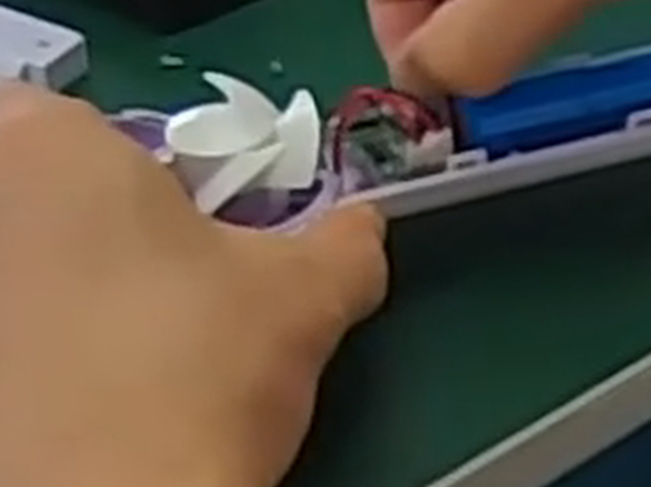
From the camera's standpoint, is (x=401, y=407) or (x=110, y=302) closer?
(x=110, y=302)

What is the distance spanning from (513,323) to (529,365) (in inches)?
0.77

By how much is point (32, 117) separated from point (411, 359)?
0.365 ft

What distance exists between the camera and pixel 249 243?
1.042ft

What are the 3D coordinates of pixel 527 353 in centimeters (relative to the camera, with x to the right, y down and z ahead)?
(4.7, 2.6, 37.4)

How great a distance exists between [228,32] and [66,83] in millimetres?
65

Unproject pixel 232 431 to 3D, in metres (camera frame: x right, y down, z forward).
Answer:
(-0.017, 0.034, 0.280)

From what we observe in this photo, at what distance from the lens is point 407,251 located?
0.399 m

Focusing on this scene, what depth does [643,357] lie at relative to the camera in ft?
1.220

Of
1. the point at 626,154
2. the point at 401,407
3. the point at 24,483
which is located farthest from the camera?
the point at 626,154

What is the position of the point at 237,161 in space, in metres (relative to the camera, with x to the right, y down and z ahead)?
(-0.021, -0.019, 0.368)

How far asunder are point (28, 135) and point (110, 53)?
229mm

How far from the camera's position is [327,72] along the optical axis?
0.556 metres

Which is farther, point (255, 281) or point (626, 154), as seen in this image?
point (626, 154)

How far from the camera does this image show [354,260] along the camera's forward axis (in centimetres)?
34.6

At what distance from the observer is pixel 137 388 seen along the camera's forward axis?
274 mm

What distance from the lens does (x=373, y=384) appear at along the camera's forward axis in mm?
359

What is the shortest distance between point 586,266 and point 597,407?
58 mm

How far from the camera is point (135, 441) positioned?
10.46 inches

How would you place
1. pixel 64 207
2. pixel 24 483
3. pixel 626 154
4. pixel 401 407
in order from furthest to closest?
pixel 626 154, pixel 401 407, pixel 64 207, pixel 24 483

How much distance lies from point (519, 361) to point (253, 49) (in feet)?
0.687

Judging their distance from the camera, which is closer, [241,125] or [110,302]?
[110,302]

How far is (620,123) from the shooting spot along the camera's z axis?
405 mm
